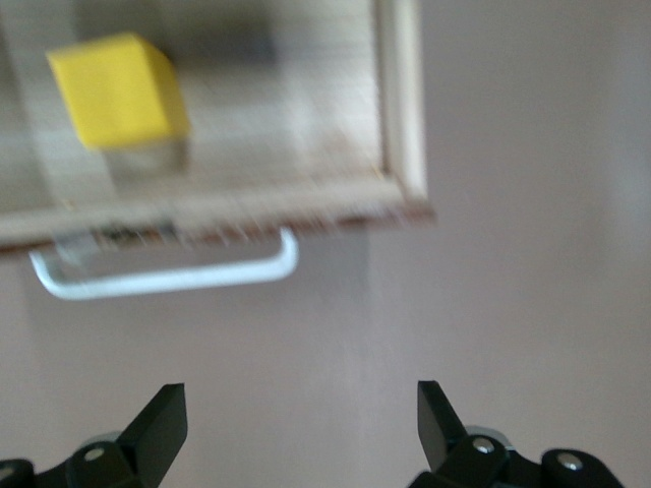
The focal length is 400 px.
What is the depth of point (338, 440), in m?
0.441
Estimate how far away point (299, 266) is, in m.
0.403
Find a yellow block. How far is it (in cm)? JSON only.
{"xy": [118, 86], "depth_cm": 20.5}
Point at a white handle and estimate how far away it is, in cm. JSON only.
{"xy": [275, 268], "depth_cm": 40.2}
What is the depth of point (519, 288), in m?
0.420
